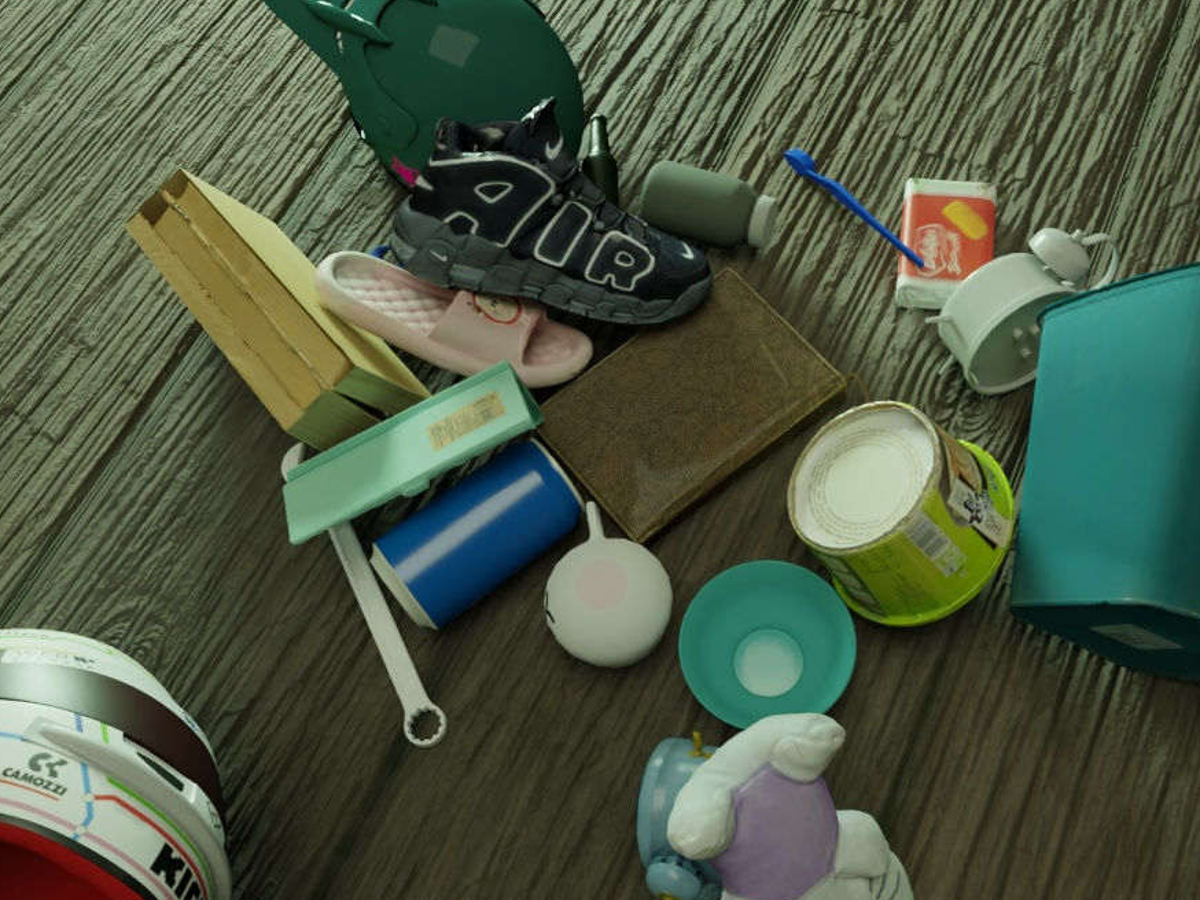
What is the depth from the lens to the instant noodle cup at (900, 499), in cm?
87.3
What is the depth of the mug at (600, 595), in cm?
90.1
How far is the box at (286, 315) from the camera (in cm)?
98.8
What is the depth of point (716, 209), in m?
1.028
